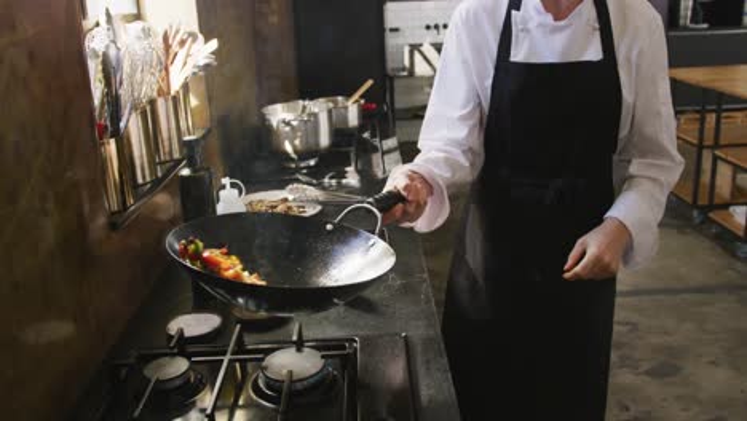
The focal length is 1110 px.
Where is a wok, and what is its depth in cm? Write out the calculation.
Pixel: (292, 257)
Edges: (176, 260), (395, 254)
Size in the image = √((395 − 176)² + (260 − 254)²) = 219 px
Real size ≈ 35.5 cm
Distance = focal length × real size / size in the image = 1110 × 35.5 / 219 = 179.9 cm
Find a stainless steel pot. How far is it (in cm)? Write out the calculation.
Pixel: (141, 145)
Edges: (141, 109), (142, 184)
Size in the image = √((142 − 141)² + (184 − 109)²) = 75 px
Real size ≈ 13.9 cm
Distance = focal length × real size / size in the image = 1110 × 13.9 / 75 = 205.7 cm
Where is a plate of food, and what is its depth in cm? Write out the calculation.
Pixel: (280, 204)
Edges: (243, 200), (320, 209)
Size in the image = √((320 − 243)² + (209 − 200)²) = 78 px
Real size ≈ 16.9 cm
Distance = focal length × real size / size in the image = 1110 × 16.9 / 78 = 240.5 cm
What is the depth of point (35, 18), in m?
1.627
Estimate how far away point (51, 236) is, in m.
1.650
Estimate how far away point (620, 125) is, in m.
2.033
